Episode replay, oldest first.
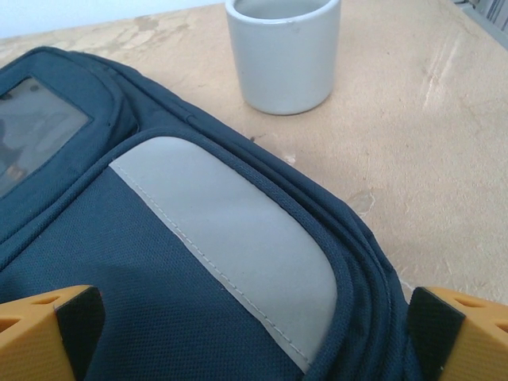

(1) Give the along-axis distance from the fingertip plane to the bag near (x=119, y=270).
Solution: In the gripper's forward direction, the gap from the tips to the bag near (x=119, y=270) measures 2.0 cm.
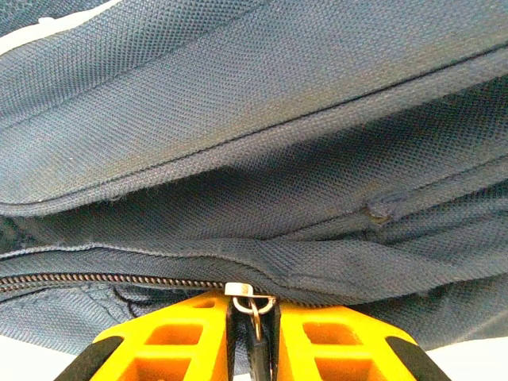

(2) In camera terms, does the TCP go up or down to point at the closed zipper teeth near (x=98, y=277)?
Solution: Judging by the wrist camera, the tool tip reaches alignment with the closed zipper teeth near (x=98, y=277) by moving up.
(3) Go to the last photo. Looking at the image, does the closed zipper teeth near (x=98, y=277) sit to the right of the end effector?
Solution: no
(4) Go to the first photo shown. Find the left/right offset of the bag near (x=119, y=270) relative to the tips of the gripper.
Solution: Seen from the wrist camera, the bag near (x=119, y=270) is offset from the fingertips by 5.0 cm to the left.
